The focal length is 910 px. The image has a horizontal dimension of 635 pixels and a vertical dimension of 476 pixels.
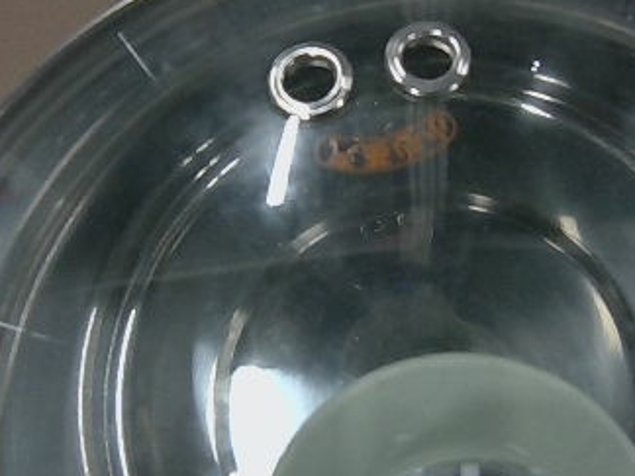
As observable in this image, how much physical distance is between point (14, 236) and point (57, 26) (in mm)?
148

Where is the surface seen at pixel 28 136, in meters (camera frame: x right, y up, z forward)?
(-0.057, 0.020, 0.188)

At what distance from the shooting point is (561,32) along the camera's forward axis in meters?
0.20

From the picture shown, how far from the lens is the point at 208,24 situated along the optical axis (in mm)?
191

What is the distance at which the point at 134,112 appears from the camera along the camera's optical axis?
7.74 inches

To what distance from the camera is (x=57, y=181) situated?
195 millimetres

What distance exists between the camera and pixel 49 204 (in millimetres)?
196

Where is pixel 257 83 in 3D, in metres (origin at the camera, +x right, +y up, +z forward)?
(-0.013, 0.034, 0.205)

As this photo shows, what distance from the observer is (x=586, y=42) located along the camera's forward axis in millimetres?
197

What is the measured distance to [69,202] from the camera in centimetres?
19.9

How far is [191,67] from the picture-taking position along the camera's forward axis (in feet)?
0.64

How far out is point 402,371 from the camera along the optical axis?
0.15 metres

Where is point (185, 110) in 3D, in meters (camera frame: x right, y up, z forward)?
(-0.029, 0.028, 0.202)
